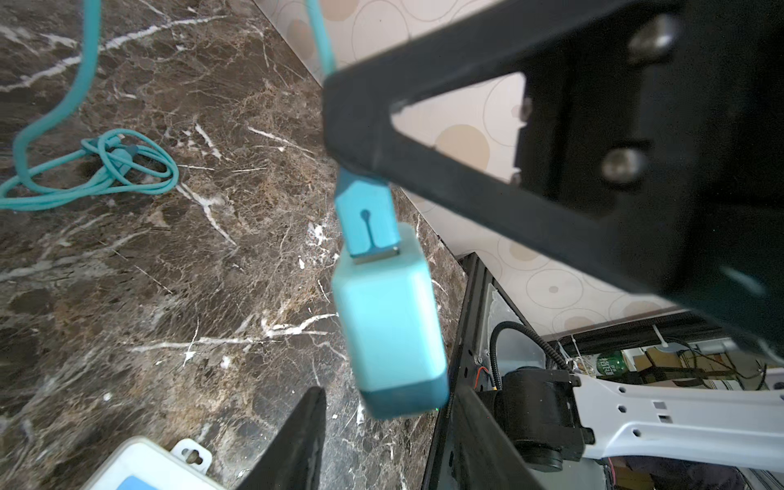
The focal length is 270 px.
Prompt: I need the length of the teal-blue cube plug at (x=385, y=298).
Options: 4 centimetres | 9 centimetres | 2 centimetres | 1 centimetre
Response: 4 centimetres

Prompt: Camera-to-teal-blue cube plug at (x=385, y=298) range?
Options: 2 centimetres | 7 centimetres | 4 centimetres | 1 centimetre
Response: 7 centimetres

